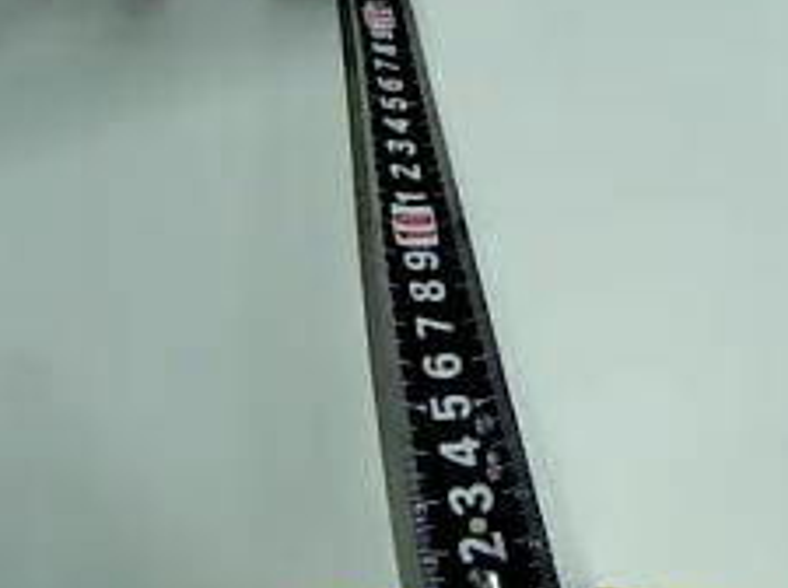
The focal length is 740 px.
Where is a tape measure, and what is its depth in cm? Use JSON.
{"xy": [467, 502], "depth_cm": 12.7}
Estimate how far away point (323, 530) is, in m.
0.135
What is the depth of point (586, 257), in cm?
18.3
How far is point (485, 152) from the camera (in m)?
0.208
